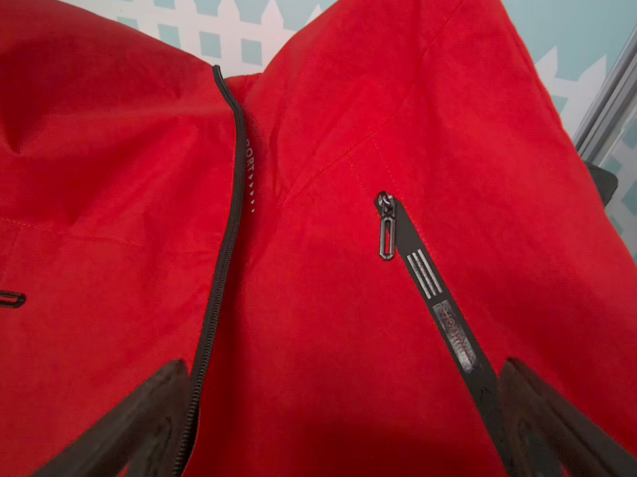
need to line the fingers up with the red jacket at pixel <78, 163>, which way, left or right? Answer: left
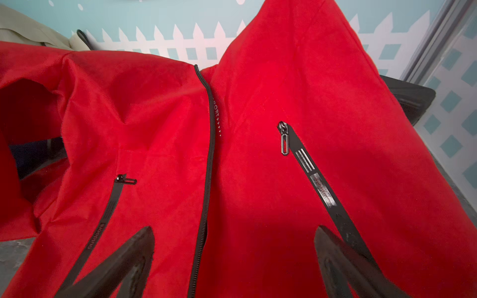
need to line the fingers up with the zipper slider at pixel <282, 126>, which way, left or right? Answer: right
